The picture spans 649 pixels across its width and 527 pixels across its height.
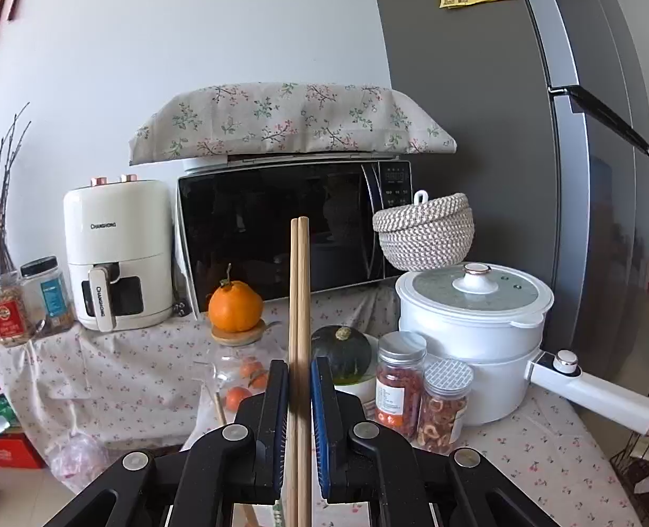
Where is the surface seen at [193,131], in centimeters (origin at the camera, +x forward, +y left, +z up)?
(44.1, 19.5, 20.6)

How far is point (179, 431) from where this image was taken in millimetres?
555

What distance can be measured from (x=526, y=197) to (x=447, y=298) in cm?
34.3

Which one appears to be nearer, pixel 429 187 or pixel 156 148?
pixel 156 148

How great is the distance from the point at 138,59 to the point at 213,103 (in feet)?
1.555

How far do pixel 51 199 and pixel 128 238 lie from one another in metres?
0.398

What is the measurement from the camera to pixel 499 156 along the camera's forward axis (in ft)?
1.966

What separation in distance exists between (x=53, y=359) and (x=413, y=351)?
0.651 meters

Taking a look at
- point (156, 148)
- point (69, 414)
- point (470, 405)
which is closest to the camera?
point (470, 405)

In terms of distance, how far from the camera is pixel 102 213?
1.601 feet

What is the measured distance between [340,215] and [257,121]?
22.8 cm

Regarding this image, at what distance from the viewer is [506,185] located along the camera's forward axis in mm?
597

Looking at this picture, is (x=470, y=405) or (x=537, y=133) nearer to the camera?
(x=470, y=405)

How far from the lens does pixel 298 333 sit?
0.422 ft

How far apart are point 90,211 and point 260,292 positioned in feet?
1.179

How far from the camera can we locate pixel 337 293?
673mm

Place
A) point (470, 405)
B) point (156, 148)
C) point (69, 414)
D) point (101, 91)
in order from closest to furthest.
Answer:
point (470, 405) < point (156, 148) < point (69, 414) < point (101, 91)

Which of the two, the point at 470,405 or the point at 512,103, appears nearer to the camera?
the point at 470,405

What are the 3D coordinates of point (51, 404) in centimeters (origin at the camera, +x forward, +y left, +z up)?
(45.7, 57.4, -28.8)

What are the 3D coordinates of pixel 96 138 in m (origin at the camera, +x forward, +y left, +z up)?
(0.650, 0.583, 0.340)

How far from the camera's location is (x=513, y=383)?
352mm

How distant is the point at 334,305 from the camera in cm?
67.3

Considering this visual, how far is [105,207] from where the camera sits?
48.8cm
